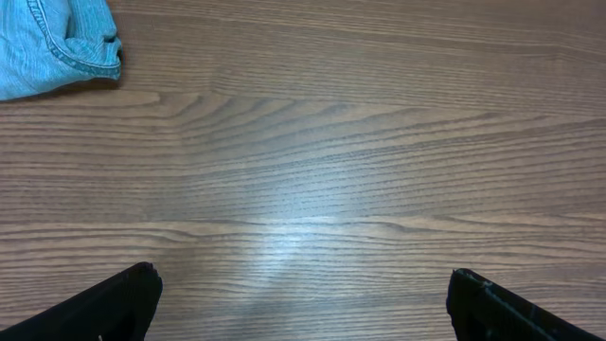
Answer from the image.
[request] How far away from the fingertips is the denim at (60,42)?
a: 27 cm b: 16 cm c: 6 cm d: 10 cm
[reply] a
